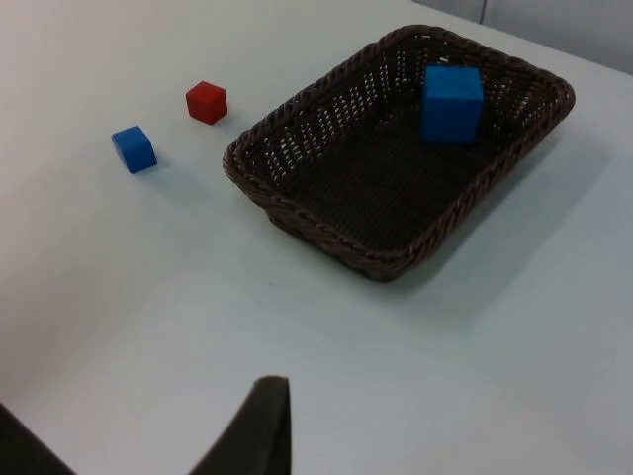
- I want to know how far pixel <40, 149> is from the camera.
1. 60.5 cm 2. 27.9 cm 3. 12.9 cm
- 1.
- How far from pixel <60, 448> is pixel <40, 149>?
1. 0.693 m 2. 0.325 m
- 2.
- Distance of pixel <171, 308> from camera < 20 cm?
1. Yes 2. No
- 2.
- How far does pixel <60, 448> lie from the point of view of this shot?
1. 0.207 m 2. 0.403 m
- 2.
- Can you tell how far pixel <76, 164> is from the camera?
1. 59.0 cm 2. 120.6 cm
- 1.
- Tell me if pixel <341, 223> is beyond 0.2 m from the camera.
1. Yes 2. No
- 1.
